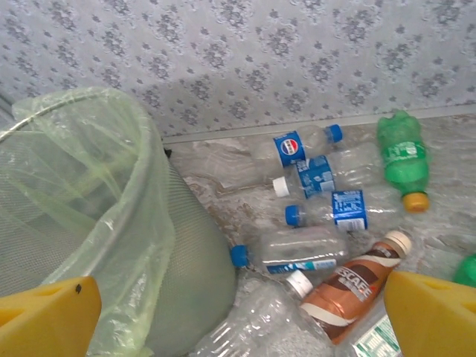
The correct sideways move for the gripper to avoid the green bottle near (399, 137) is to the left.
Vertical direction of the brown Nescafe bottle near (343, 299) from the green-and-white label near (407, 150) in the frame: down
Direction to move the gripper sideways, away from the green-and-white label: left.
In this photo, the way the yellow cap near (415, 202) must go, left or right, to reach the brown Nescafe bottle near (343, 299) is left.
